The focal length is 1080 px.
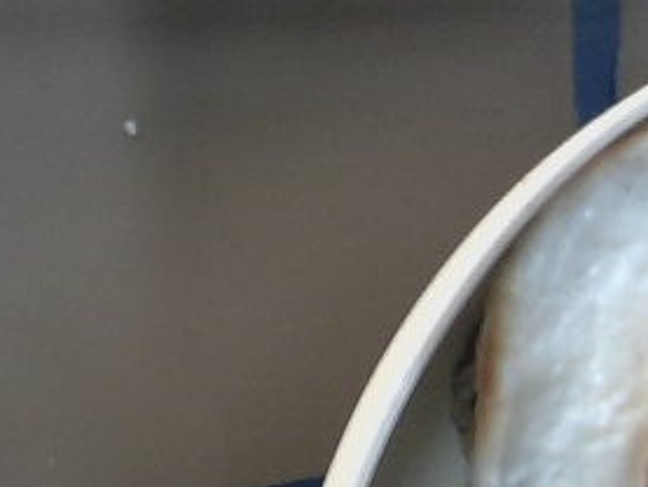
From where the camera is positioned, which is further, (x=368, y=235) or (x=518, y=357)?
(x=368, y=235)

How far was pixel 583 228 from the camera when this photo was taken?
0.564 ft

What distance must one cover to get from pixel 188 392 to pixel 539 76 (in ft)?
0.28

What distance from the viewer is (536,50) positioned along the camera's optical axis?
0.662ft

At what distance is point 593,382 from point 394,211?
0.05 m

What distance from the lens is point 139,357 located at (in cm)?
18.1

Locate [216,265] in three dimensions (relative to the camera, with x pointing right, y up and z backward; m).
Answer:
(-0.018, -0.004, -0.185)

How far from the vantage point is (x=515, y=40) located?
200 mm

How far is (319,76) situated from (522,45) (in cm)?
3.8

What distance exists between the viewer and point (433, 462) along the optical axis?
190 millimetres

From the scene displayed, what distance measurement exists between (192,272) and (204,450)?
0.03m

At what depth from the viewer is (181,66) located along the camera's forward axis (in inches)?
7.05

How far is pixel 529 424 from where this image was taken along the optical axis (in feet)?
0.57

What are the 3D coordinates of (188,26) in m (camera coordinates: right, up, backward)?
(-0.022, 0.035, -0.179)

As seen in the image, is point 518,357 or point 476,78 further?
point 476,78

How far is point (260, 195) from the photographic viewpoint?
7.33 inches

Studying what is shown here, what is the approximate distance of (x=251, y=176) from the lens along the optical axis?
18.5 centimetres

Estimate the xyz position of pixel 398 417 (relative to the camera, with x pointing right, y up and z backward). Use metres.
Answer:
(0.012, -0.029, -0.181)

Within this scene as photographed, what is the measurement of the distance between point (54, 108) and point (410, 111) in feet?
0.20

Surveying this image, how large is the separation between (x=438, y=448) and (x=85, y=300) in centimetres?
6.6
